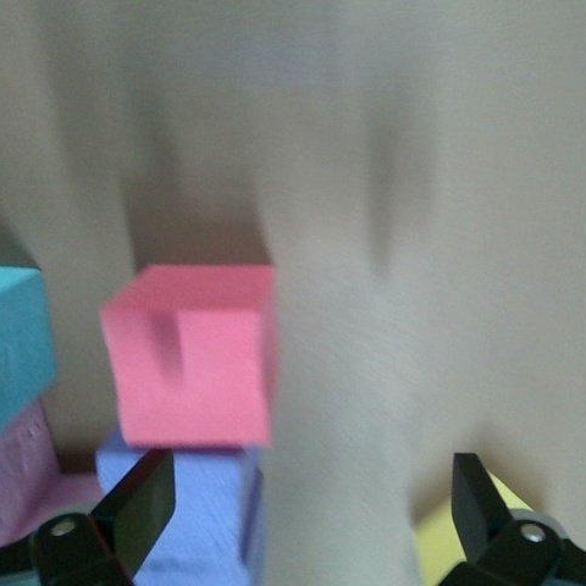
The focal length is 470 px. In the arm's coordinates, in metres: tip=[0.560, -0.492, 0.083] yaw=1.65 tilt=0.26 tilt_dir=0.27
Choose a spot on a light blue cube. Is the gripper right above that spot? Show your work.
Light blue cube: pixel (3, 359)
Going straight down, the gripper lands at: (315, 358)
Gap right in the image ~ -0.135 m
Gap up in the image ~ 0.024 m
Image right, in the arm's axes = (cos(yaw), sin(yaw)) = (cos(1.65), sin(1.65)) = (-0.079, 0.997)
Image up, in the arm's axes = (-sin(yaw), cos(yaw)) = (-0.997, -0.079)
Move = gap right * image right + gap up * image up = -0.135 * (-0.079, 0.997) + 0.024 * (-0.997, -0.079) = (-0.013, -0.136) m
New position = tip + move = (0.560, -0.492) + (-0.013, -0.136) = (0.547, -0.628) m
Distance to move = sqrt((-0.013)**2 + (-0.136)**2) = 0.137 m
Lined up (within 0.02 m)? 0.137 >= 0.02, so no
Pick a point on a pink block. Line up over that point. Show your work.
Pink block: pixel (189, 330)
Going straight down, the gripper lands at: (315, 358)
Gap right in the image ~ -0.046 m
Gap up in the image ~ 0.045 m
Image right, in the arm's axes = (cos(yaw), sin(yaw)) = (cos(1.65), sin(1.65)) = (-0.079, 0.997)
Image up, in the arm's axes = (-sin(yaw), cos(yaw)) = (-0.997, -0.079)
Move = gap right * image right + gap up * image up = -0.046 * (-0.079, 0.997) + 0.045 * (-0.997, -0.079) = (-0.041, -0.049) m
New position = tip + move = (0.560, -0.492) + (-0.041, -0.049) = (0.519, -0.541) m
Distance to move = sqrt((-0.041)**2 + (-0.049)**2) = 0.064 m
Already lined up (within 0.02 m)? 0.064 >= 0.02, so no
